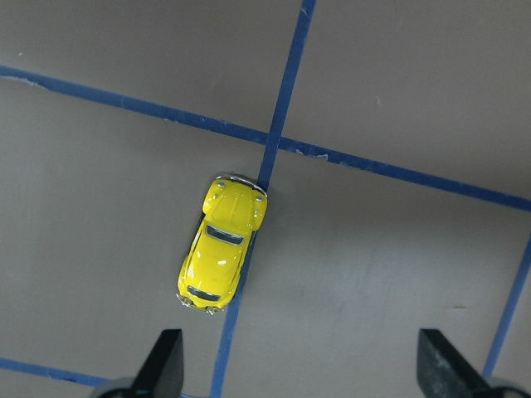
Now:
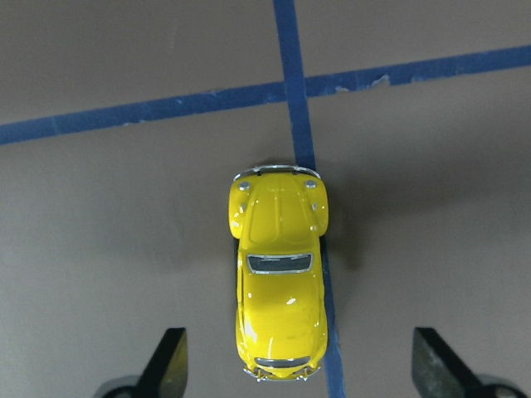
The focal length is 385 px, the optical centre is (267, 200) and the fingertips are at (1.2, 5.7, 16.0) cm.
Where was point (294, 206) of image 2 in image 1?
[244, 207]
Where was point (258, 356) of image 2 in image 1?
[190, 285]
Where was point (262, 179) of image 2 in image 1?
[233, 185]
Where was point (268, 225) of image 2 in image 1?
[225, 213]
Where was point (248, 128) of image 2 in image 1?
[236, 152]
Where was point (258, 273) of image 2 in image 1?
[210, 236]
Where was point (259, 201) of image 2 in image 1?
[226, 197]
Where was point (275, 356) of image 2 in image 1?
[201, 288]
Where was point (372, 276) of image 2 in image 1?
[275, 267]
